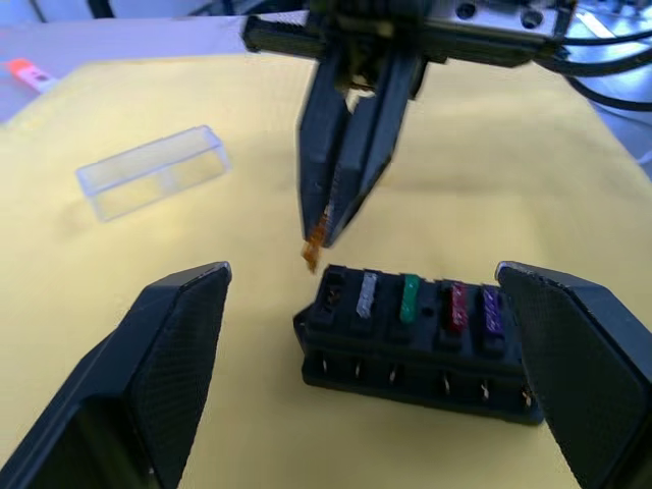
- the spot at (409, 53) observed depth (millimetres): 138
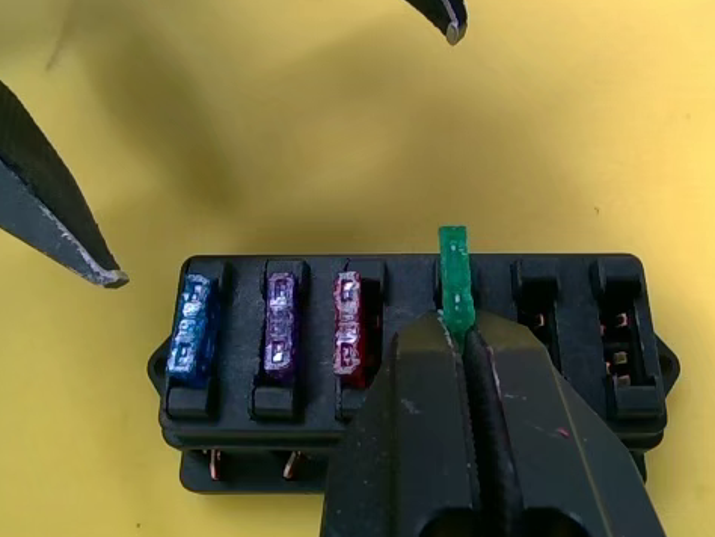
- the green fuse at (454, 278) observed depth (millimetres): 101
